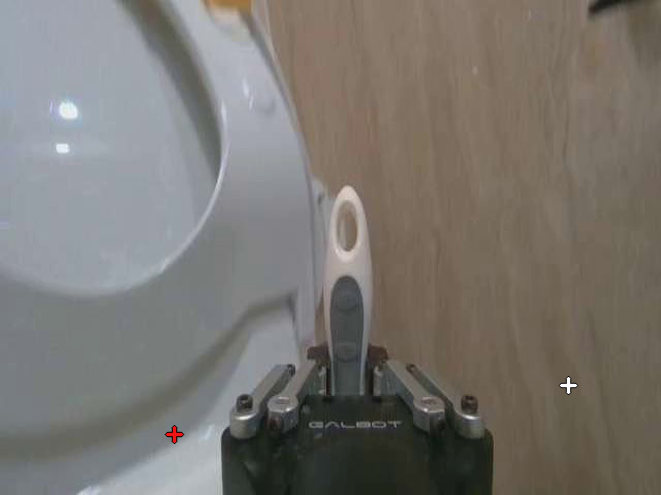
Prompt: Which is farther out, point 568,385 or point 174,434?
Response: point 568,385

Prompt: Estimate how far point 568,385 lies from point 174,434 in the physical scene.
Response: 480 mm

